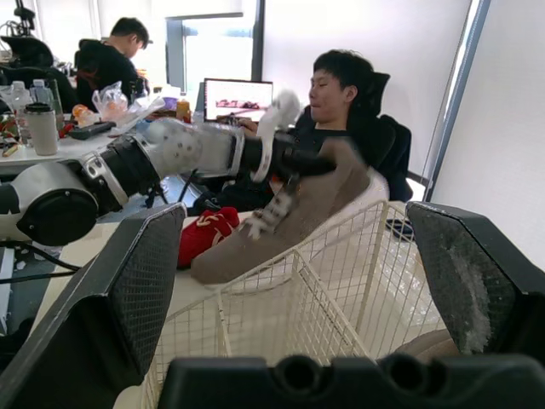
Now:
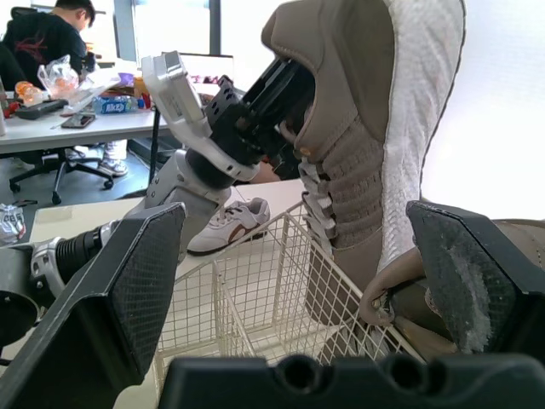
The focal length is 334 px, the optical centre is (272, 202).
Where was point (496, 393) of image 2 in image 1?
on the gripper
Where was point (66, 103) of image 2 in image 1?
[114, 125]
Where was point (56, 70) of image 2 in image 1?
[108, 94]
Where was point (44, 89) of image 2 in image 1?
[97, 111]
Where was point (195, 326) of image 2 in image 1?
hidden
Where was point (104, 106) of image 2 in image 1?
hidden
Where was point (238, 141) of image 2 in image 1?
moved
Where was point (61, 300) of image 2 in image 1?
on the gripper
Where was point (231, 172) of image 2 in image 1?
moved
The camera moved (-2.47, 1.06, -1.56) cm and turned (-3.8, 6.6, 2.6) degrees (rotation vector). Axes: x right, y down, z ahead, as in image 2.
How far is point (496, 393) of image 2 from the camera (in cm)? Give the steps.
In image 1: it moves with the camera, so can't triangulate
Estimated depth ~ 4.4 cm
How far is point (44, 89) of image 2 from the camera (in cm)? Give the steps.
In image 1: (97, 111)
Lens distortion: small
Without the rotation = (97, 111) rotated by (3.8, -6.6, -2.6) degrees = (35, 89)
Parallax in x = 35 - 44 = -9 px, too small to triangulate
Estimated depth ~ 137.5 cm
